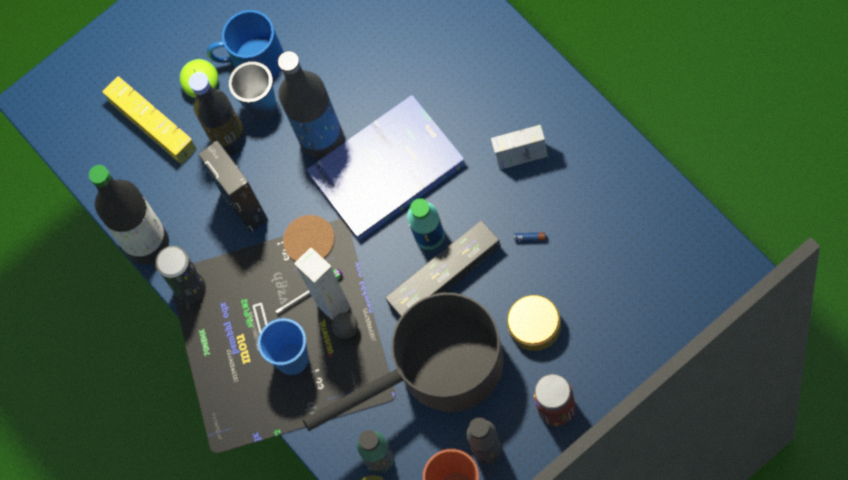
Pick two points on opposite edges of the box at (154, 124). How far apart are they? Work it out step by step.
True size ≈ 19.0 cm
Opposite edges: (109, 85), (190, 155)
Size in the image = √((190 - 109)² + (155 - 85)²) = 107 px
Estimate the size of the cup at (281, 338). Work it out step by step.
True size ≈ 8.7 cm
Opposite edges: (278, 319), (287, 373)
Size in the image = √((287 - 278)² + (373 - 319)²) = 55 px
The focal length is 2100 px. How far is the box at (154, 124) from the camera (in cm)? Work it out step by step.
Depth = focal length · true size / size in the image = 2100 · 19.0 / 107 = 372.9 cm
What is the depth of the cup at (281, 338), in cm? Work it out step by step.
Depth = focal length · true size / size in the image = 2100 · 8.7 / 55 = 332.2 cm
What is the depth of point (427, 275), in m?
3.382
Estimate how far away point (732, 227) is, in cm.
338.2
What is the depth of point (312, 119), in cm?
337.1
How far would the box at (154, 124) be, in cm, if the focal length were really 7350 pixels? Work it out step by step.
Depth = focal length · true size / size in the image = 7350 · 19.0 / 107 = 1305.1 cm
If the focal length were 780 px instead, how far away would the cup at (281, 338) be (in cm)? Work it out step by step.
Depth = focal length · true size / size in the image = 780 · 8.7 / 55 = 123.4 cm
